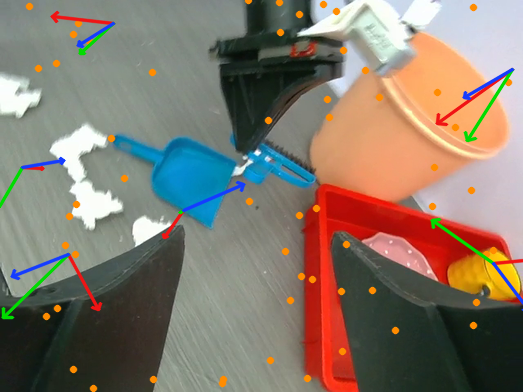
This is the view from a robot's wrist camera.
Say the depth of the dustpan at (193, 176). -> 51.0 cm
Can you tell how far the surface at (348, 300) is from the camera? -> 12.0 cm
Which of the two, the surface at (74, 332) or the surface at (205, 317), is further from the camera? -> the surface at (205, 317)
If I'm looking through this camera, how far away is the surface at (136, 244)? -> 42.1 cm
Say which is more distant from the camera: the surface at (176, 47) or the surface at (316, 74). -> the surface at (176, 47)
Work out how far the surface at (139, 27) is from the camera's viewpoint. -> 61.3 cm
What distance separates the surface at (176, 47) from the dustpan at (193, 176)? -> 29.1 cm
